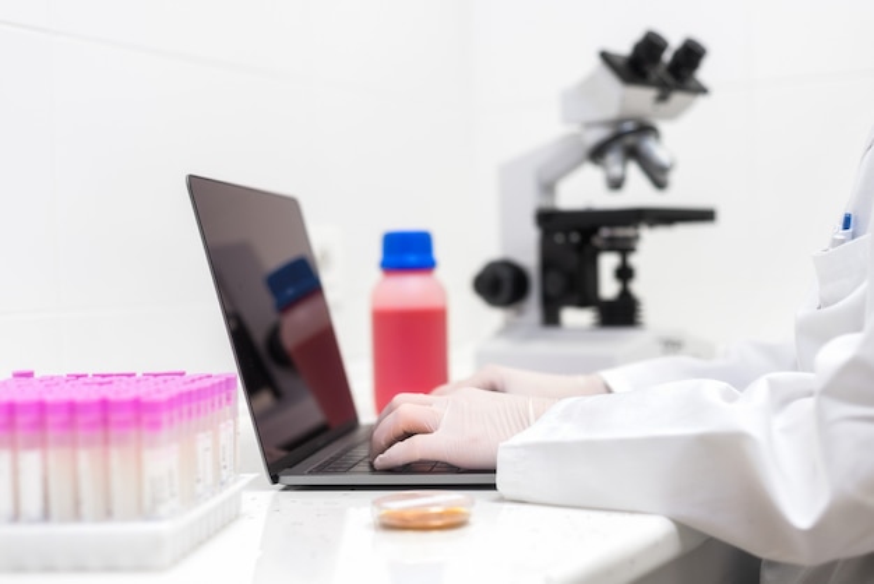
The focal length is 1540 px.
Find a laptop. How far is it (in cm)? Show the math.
Pixel: (291, 345)
Opposite edges: (204, 178), (360, 485)
Span in the image = sqrt((360 - 204)^2 + (485 - 178)^2) = 344 px
Physical span: about 26.3 cm
Distance from the camera = focal length * physical span / span in the image = 1540 * 26.3 / 344 = 117.7 cm
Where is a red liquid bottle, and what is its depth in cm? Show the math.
Pixel: (408, 319)
Opposite edges: (406, 391), (409, 231)
Span in the image = sqrt((409 - 406)^2 + (391 - 231)^2) = 160 px
Physical span: about 14.4 cm
Distance from the camera = focal length * physical span / span in the image = 1540 * 14.4 / 160 = 138.6 cm
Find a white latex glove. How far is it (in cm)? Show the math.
Pixel: (451, 426)
Opposite edges: (372, 440), (557, 400)
Span in the image = sqrt((557 - 372)^2 + (440 - 400)^2) = 189 px
Physical span: about 13.3 cm
Distance from the camera = focal length * physical span / span in the image = 1540 * 13.3 / 189 = 108.4 cm
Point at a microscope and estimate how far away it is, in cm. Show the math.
Pixel: (588, 235)
Opposite edges: (538, 369), (652, 34)
Span in the image = sqrt((652 - 538)^2 + (369 - 34)^2) = 354 px
Physical span: about 37.6 cm
Distance from the camera = focal length * physical span / span in the image = 1540 * 37.6 / 354 = 163.6 cm
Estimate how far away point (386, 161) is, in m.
1.81
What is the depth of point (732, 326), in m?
1.84
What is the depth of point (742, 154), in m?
1.82
